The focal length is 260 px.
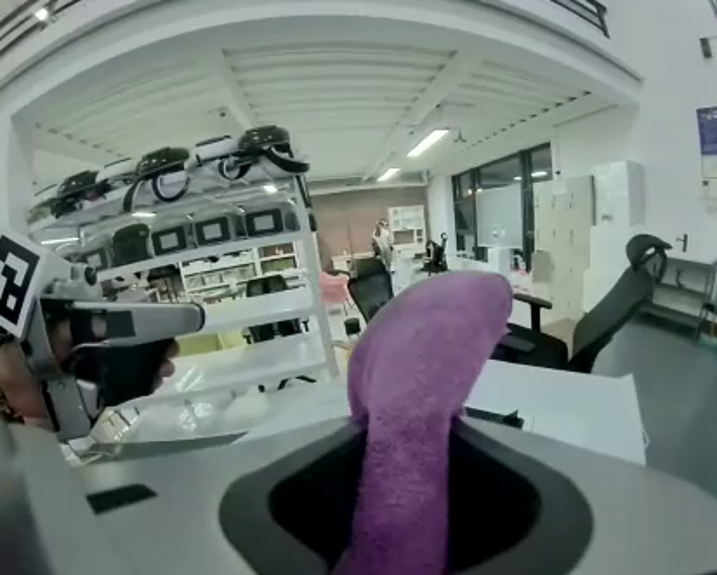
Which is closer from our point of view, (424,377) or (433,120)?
(424,377)

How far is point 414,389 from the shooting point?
90 millimetres

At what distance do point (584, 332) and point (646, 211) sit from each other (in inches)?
89.17

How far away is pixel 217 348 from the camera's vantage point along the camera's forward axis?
2.189 meters

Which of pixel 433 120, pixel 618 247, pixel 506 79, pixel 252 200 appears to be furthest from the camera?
pixel 433 120

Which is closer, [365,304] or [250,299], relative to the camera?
[250,299]

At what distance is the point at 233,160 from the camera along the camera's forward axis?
1228mm

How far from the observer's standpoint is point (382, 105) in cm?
275.5

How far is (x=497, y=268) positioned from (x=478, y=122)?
2.424 m

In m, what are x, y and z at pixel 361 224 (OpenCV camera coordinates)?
(0.061, -1.462, 6.096)

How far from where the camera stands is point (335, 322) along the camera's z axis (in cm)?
426.2

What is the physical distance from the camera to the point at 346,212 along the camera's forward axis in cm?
609.8

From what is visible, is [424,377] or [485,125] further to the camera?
[485,125]

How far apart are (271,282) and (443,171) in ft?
16.628

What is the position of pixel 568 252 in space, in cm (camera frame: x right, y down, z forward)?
(242.0, -42.5, 244.3)

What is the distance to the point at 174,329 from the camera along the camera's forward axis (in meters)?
0.195

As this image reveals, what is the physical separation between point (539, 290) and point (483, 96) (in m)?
2.579

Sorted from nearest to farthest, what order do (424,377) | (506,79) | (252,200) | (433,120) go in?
(424,377) → (252,200) → (506,79) → (433,120)

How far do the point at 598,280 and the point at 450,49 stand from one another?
105.26 inches

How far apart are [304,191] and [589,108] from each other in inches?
132.15

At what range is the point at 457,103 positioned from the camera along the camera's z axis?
2.675m

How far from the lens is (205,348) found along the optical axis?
85.74 inches

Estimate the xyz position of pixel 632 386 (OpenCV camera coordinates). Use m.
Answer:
(0.571, 0.217, 0.351)
